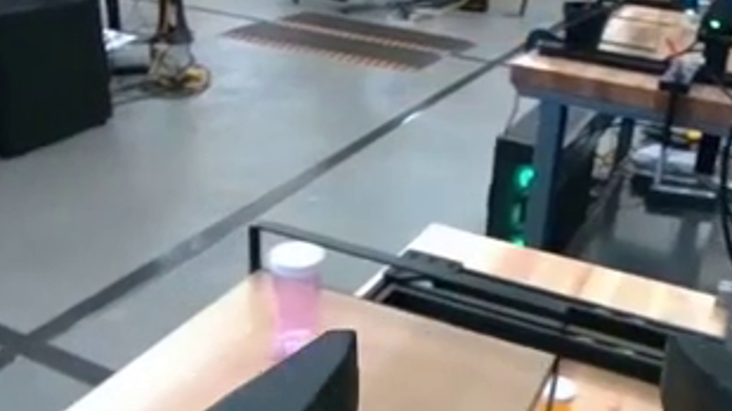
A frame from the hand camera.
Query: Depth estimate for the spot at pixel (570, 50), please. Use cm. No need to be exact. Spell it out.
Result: one hundred seventy-eight centimetres
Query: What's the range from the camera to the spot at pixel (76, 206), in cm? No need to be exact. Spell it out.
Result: two hundred eighty centimetres
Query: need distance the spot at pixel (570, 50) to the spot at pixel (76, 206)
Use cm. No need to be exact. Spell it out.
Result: one hundred eighty-four centimetres
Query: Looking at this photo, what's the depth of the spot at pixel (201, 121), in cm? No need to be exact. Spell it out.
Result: three hundred sixty-three centimetres
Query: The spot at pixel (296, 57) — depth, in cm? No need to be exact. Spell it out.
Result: four hundred sixty-five centimetres
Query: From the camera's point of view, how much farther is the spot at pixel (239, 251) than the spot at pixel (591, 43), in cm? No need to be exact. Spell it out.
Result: seventy-two centimetres
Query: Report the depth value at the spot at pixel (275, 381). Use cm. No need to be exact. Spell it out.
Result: nine centimetres
